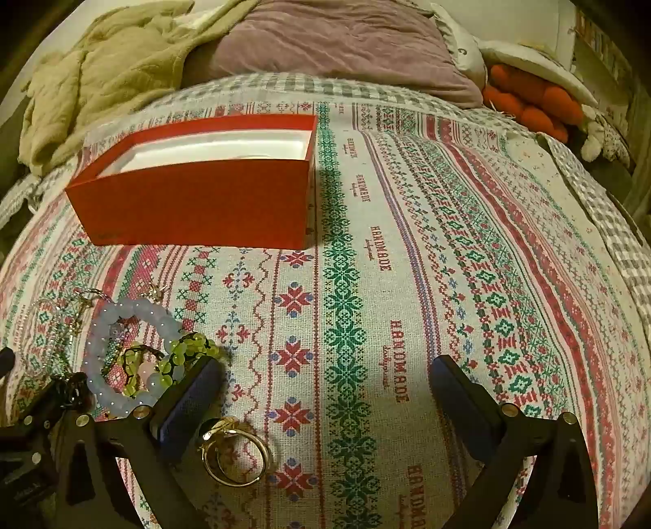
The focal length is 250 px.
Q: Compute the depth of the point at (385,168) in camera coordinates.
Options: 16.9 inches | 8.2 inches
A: 8.2 inches
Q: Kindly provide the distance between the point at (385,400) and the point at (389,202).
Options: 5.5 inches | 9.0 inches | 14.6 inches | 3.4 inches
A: 5.5 inches
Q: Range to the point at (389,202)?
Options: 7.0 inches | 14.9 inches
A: 7.0 inches
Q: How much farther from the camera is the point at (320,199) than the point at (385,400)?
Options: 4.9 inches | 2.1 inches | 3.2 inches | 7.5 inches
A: 3.2 inches
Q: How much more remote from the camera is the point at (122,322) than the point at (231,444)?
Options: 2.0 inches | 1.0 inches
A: 1.0 inches
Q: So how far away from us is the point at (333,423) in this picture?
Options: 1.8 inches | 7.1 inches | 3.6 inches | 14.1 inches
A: 3.6 inches
